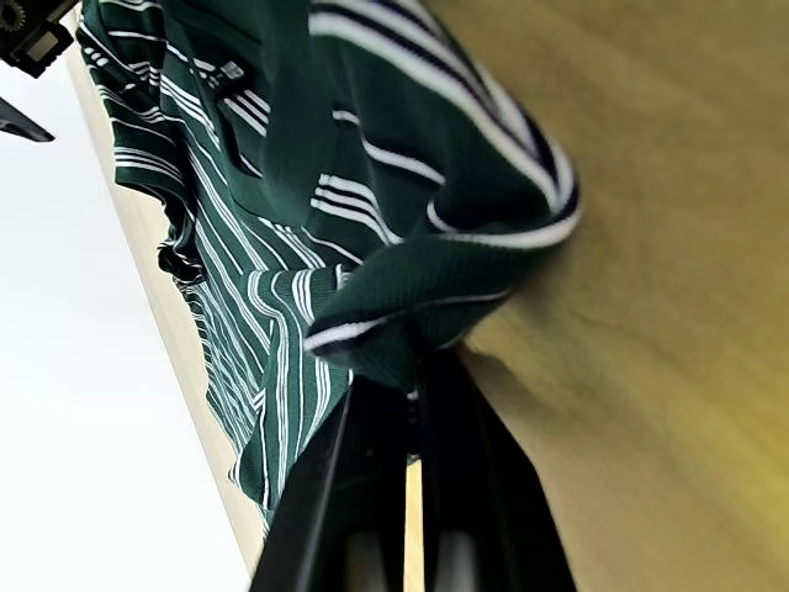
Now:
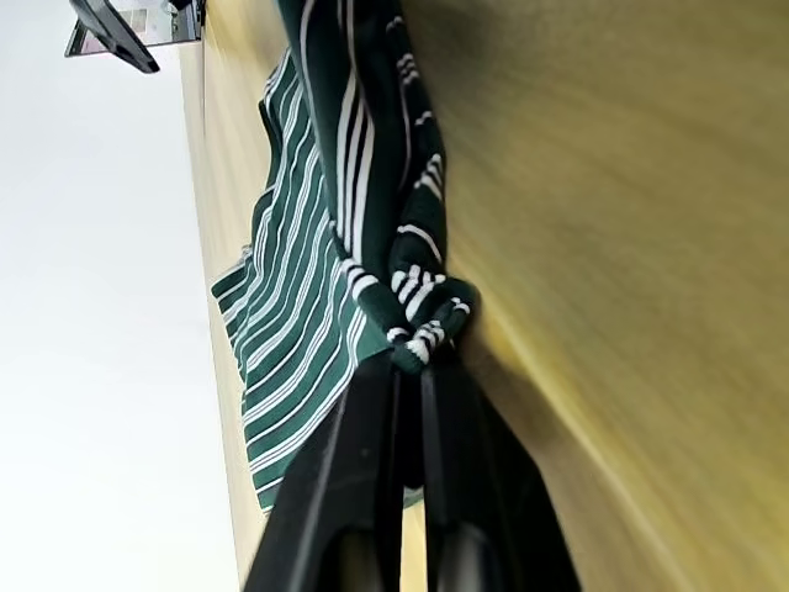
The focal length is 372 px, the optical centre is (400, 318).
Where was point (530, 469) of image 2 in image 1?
on the gripper
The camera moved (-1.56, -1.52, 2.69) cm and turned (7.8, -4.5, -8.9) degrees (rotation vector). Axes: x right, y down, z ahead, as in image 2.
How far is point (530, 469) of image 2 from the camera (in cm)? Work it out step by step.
Same point in image 1: it moves with the camera, so can't triangulate
Estimated depth ~ 6.2 cm
